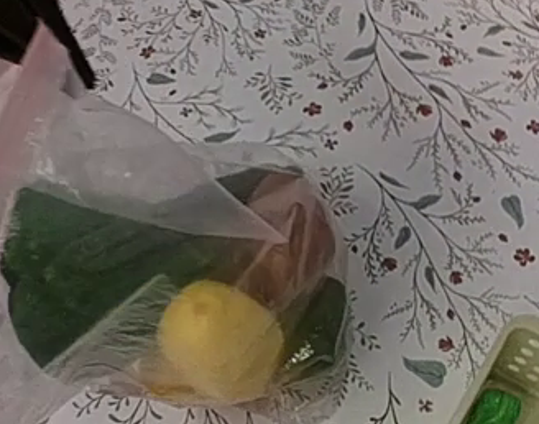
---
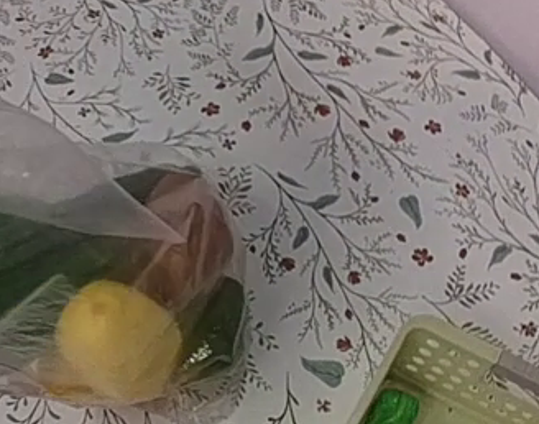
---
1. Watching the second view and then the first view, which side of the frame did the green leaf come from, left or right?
left
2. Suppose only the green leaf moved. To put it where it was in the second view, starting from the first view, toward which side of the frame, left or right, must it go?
left
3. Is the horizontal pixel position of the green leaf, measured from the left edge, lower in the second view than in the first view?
yes
